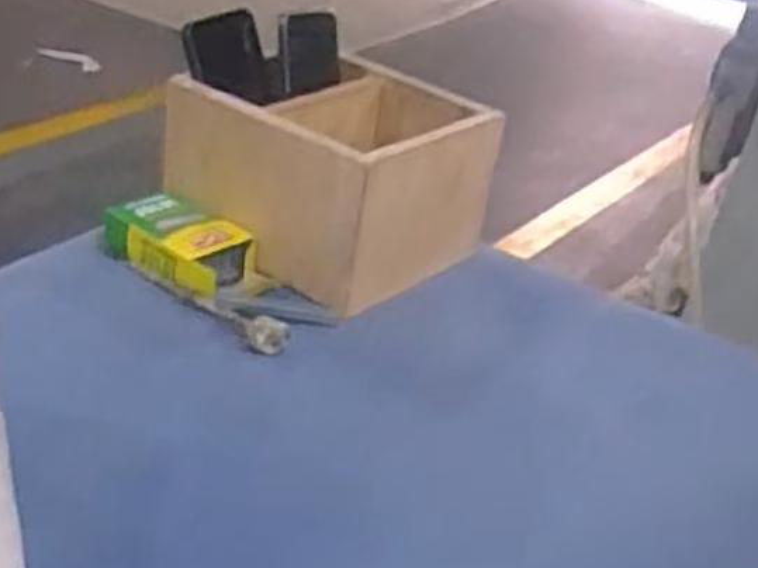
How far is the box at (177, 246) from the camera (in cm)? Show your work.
Endpoints: (105, 213), (251, 276)
True span ≈ 13.3 cm
Apparent span = √((251 - 105)² + (276 - 213)²) = 159 px
Focal length ≈ 1060 px
Distance = focal length · true span / apparent span = 1060 · 13.3 / 159 = 88.7 cm
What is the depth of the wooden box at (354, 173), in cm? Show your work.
Endpoints: (161, 180), (493, 180)
True span ≈ 28.7 cm
Apparent span = 493 - 161 = 332 px
Distance = focal length · true span / apparent span = 1060 · 28.7 / 332 = 91.6 cm
